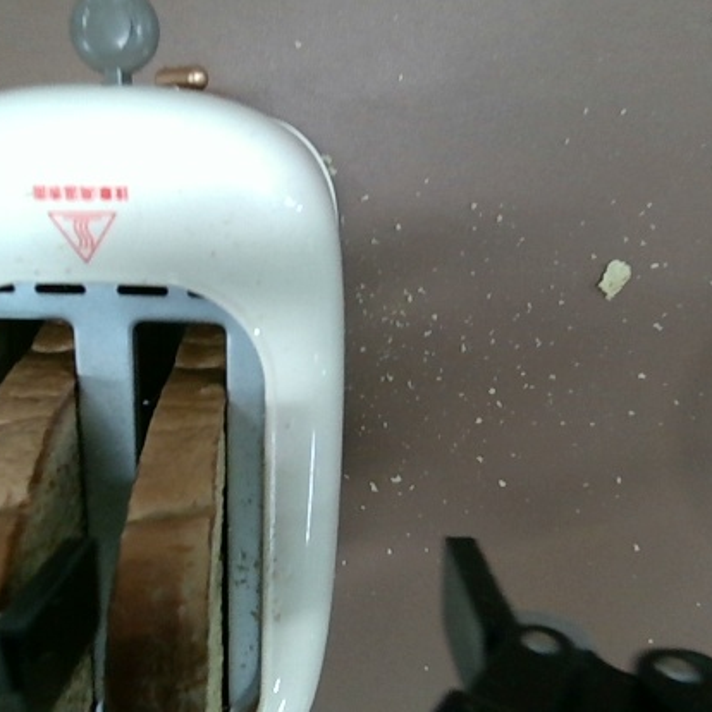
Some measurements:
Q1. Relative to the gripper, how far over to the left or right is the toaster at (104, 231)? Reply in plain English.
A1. The arm's lateral step to align the jaws with the toaster at (104, 231) is 42 millimeters to the left.

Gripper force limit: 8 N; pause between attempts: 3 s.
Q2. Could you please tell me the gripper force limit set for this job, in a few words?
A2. 8 N

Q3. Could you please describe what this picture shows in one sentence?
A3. A white toaster holding two slices of bread sits on a brownish surface scattered with crumbs, with dark gripper parts visible along the bottom edge.

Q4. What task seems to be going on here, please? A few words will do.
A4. Handling bread in a toaster

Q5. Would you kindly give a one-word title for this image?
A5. Toaster

